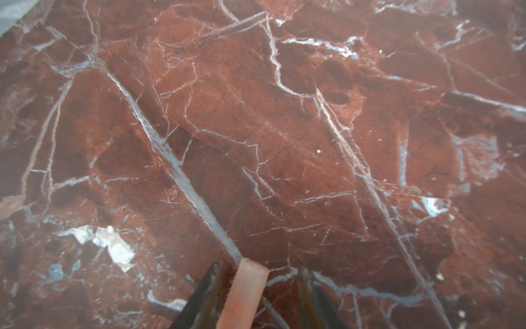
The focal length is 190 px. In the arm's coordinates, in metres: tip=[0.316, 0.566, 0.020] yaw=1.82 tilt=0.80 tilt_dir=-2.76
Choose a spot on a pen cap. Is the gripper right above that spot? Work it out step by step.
Pen cap: at (244, 293)
Spot straight below the gripper: (254, 271)
Gap right in the picture ≈ -0.004 m
Gap up in the picture ≈ -0.009 m
Picture right, in the arm's axes = (cos(yaw), sin(yaw)) = (cos(1.82), sin(1.82)) = (-0.247, 0.969)
Picture up, in the arm's axes = (-sin(yaw), cos(yaw)) = (-0.969, -0.247)
Move = gap right × picture right + gap up × picture up = -0.004 × (-0.247, 0.969) + (-0.009) × (-0.969, -0.247) = (0.010, -0.002) m
Target = tip + move = (0.316, 0.566) + (0.010, -0.002) = (0.326, 0.564) m
Length of the move = √(0.010² + (-0.002)²) = 0.010 m
Lined up (within 0.02 m)? 0.010 < 0.02, so yes
